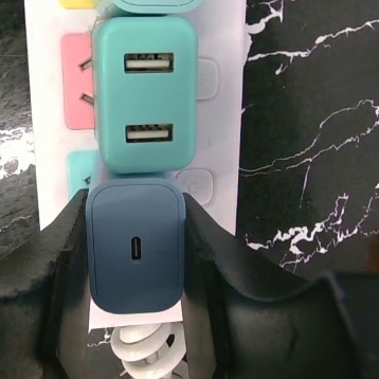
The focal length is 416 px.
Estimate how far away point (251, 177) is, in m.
0.196
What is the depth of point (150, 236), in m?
0.123
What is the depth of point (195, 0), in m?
0.110
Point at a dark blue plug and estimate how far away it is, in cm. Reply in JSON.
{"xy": [137, 254], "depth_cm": 12.5}
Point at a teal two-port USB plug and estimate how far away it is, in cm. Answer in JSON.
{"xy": [146, 96], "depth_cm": 11.5}
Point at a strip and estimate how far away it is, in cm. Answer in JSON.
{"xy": [223, 116], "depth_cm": 15.7}
